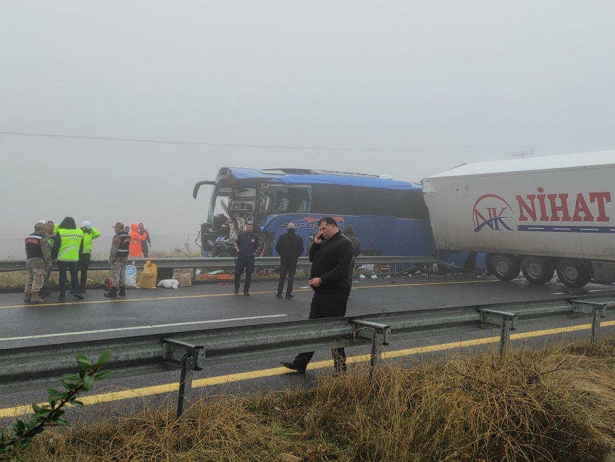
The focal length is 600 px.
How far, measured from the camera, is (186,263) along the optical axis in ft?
49.7

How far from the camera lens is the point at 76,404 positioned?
2152mm

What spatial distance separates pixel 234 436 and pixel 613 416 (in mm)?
2789

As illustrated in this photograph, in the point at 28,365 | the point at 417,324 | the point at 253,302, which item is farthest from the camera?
the point at 253,302

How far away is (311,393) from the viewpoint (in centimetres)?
475

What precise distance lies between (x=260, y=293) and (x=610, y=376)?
9.15 m

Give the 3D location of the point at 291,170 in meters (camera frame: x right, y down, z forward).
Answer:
(-0.53, -2.00, 20.00)

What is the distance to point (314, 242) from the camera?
6.34 metres

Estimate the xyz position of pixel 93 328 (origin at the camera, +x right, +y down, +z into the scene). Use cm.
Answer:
(-311, 141, 885)

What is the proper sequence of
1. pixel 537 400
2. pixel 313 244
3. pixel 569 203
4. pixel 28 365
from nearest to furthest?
pixel 28 365, pixel 537 400, pixel 313 244, pixel 569 203

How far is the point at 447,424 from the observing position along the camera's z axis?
3801 millimetres

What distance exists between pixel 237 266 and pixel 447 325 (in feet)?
27.6

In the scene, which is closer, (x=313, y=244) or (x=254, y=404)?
(x=254, y=404)

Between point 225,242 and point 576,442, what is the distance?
16.2m

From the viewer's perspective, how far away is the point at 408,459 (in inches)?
140

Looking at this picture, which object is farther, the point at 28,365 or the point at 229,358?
the point at 229,358

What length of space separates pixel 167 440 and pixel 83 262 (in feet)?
33.6

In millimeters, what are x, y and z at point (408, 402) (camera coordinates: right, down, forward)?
(707, 1190, 4154)

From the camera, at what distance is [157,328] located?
8807mm

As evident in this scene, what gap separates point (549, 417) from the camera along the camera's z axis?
3.98m

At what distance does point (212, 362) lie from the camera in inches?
158

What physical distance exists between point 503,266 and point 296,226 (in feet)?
20.7

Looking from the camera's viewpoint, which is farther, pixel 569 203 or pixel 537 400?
pixel 569 203
